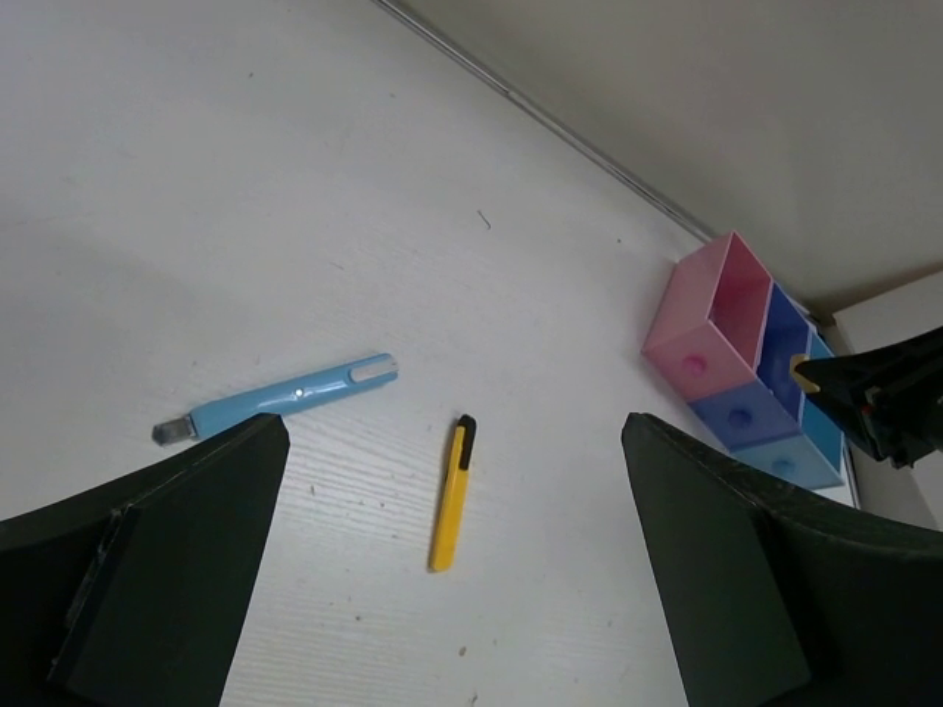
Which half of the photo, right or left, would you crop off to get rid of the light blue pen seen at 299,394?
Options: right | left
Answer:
left
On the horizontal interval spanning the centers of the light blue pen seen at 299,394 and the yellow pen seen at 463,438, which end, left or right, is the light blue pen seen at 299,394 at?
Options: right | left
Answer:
left
